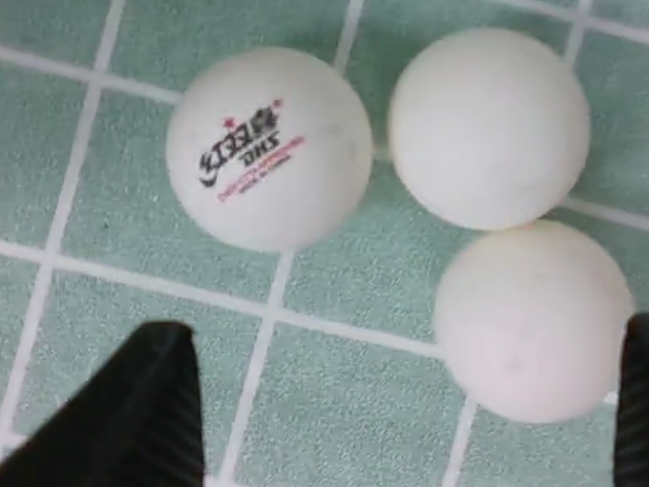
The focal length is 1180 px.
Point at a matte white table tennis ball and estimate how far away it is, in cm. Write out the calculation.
Position in the image: (270, 122)
Edge pixels: (165, 149), (371, 149)
Apparent span = 371 - 165 = 206 px
Actual span ≈ 3.9 cm
Depth = focal length * actual span / apparent span = 1180 * 3.9 / 206 = 22.3 cm
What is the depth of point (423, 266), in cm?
25.6
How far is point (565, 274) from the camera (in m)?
0.228
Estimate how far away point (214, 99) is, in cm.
21.7
